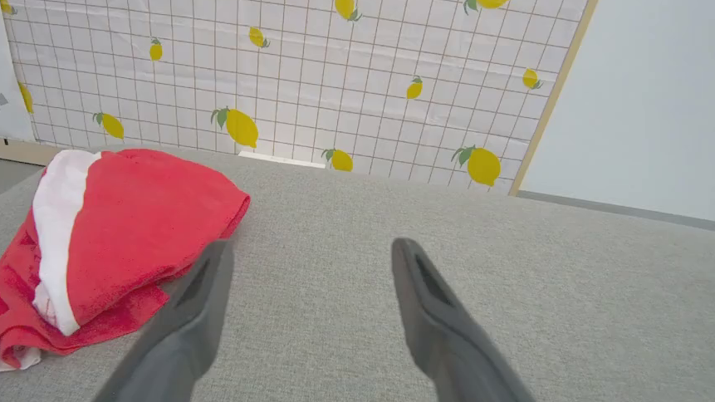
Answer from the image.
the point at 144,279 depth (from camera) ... 213 mm
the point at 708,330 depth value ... 332 mm
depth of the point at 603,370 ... 274 mm
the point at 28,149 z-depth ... 984 mm
